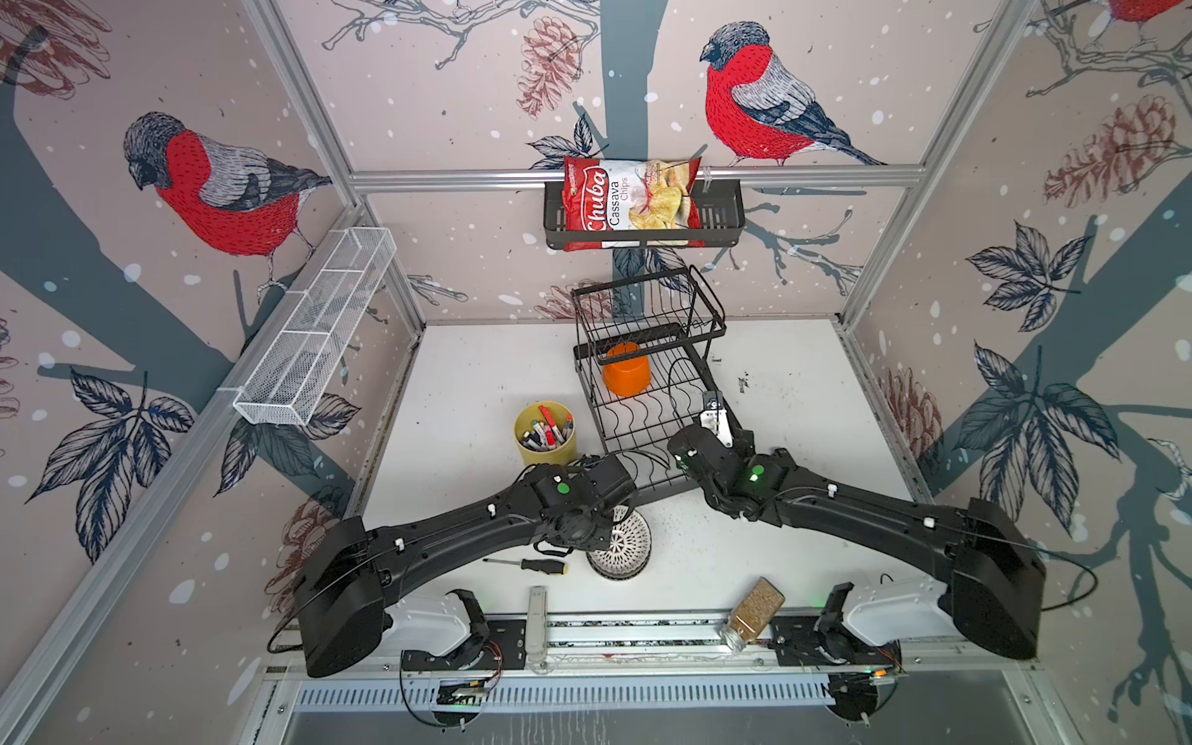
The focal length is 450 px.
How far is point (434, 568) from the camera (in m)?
0.45
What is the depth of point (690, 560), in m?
0.84
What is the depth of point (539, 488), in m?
0.56
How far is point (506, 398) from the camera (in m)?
1.07
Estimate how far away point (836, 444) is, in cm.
99.0
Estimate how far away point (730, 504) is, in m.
0.59
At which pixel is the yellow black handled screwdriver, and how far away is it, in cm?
(549, 566), 81.6 cm
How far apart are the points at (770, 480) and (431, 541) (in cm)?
40.6
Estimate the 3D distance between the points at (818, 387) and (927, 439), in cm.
24.0
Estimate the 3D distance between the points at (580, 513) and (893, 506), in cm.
35.1
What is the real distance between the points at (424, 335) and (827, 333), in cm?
109.7
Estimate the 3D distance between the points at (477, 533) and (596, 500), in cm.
16.9
